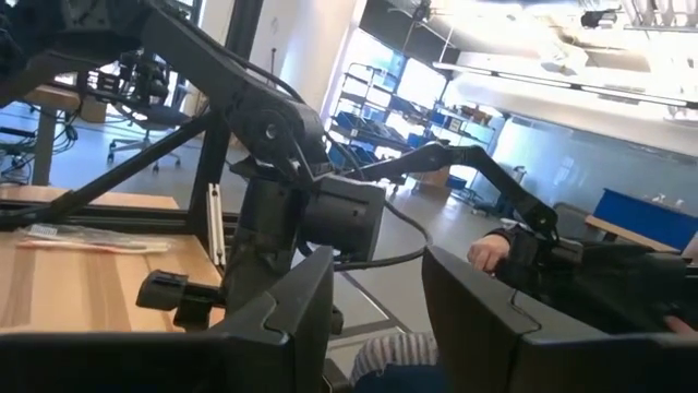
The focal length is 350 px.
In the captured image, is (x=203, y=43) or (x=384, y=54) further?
(x=384, y=54)

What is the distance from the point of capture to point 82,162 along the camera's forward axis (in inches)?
108.24

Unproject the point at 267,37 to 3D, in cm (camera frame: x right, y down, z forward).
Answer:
(-106.7, -207.1, 449.4)

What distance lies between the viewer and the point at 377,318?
221.3 cm

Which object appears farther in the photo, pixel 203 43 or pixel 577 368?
pixel 203 43

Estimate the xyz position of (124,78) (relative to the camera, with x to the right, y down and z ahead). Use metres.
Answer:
(-1.229, -0.660, 1.899)

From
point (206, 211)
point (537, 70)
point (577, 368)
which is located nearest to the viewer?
point (577, 368)

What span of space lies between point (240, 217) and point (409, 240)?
3570 mm

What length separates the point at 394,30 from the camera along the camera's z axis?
515.4 centimetres

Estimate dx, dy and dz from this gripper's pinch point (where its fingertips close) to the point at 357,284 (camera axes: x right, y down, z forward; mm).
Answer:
(33, 593, 2452)

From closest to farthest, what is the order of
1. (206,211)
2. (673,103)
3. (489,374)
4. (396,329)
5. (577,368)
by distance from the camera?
1. (577,368)
2. (489,374)
3. (206,211)
4. (396,329)
5. (673,103)

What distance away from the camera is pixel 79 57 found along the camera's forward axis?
14.11 inches

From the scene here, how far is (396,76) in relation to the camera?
522.6cm

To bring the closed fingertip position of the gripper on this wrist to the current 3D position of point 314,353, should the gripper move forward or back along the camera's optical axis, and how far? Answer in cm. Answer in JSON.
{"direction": "back", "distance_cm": 3.5}

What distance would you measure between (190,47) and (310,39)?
4.576 m

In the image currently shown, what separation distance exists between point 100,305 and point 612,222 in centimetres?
240.5

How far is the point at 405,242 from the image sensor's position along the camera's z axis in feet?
12.189

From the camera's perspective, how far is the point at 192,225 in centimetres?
66.4

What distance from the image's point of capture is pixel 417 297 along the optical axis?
268.1cm

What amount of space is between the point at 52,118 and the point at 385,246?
2.624m

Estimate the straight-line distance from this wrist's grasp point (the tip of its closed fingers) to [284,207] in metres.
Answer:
0.220

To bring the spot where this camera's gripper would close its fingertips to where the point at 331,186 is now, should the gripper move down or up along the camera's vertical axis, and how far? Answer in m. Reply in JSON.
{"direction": "up", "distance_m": 0.031}

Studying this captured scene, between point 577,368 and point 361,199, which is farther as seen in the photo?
point 361,199

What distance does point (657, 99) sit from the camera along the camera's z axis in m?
4.351

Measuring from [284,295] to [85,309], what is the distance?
471 millimetres

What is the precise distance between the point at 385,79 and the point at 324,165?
5.149 meters

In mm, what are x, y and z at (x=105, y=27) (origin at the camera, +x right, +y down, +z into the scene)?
(-228, -159, 324)
